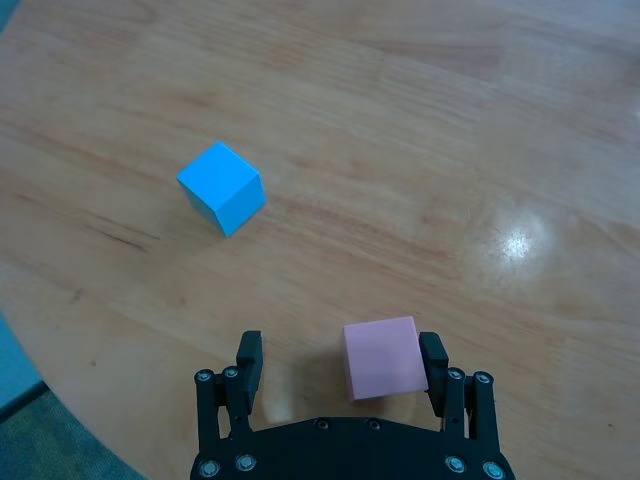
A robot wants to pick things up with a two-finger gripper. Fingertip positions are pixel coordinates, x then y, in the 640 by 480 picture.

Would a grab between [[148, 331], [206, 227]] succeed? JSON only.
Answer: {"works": false, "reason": "finger_hits_object"}

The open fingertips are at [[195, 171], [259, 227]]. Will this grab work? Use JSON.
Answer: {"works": true}

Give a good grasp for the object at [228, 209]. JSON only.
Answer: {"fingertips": [[161, 224], [287, 170]]}

